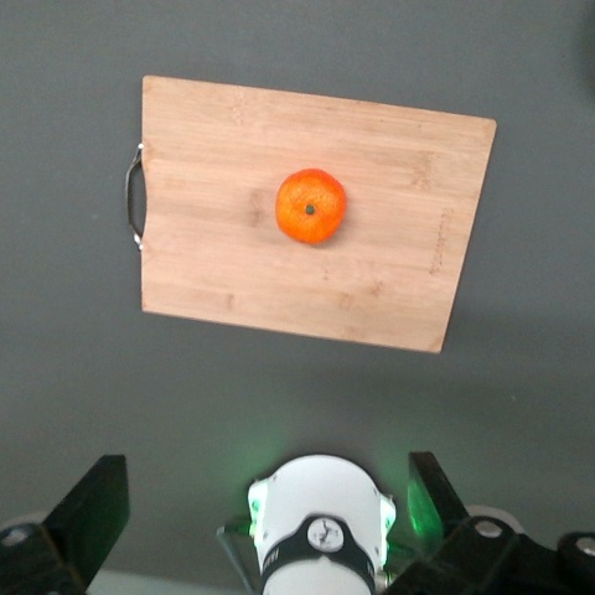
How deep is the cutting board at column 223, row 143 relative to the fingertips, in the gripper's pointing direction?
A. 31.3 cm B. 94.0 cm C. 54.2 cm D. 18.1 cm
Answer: A
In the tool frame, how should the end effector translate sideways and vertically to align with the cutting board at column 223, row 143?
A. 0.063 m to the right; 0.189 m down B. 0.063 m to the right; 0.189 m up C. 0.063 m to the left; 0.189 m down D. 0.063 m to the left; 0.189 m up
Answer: D
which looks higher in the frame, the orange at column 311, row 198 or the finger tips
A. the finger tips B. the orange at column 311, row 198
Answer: B
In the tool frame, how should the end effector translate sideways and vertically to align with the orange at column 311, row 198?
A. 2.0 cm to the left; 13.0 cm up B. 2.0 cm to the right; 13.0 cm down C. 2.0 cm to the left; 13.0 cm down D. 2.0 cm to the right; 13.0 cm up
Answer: D
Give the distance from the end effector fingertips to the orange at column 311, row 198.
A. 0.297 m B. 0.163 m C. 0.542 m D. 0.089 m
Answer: A
